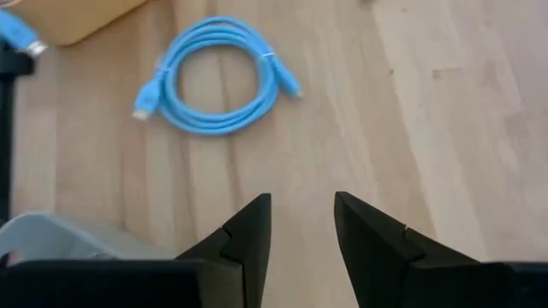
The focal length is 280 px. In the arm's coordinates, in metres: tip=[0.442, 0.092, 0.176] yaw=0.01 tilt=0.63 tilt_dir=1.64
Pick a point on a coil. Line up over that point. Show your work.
Coil: pixel (219, 77)
Spot straight below the gripper: (292, 219)
Gap right in the image ~ -0.080 m
Gap up in the image ~ 0.154 m
Image right, in the arm's axes = (cos(yaw), sin(yaw)) = (cos(0.01), sin(0.01)) = (1.000, 0.010)
Image up, in the arm's axes = (-sin(yaw), cos(yaw)) = (-0.010, 1.000)
Move = gap right * image right + gap up * image up = -0.080 * (1.000, 0.010) + 0.154 * (-0.010, 1.000) = (-0.082, 0.153) m
Target = tip + move = (0.442, 0.092) + (-0.082, 0.153) = (0.360, 0.245) m
Length of the move = sqrt((-0.082)**2 + 0.153**2) = 0.174 m
Lined up before the move (within 0.02 m)? 0.174 >= 0.02, so no
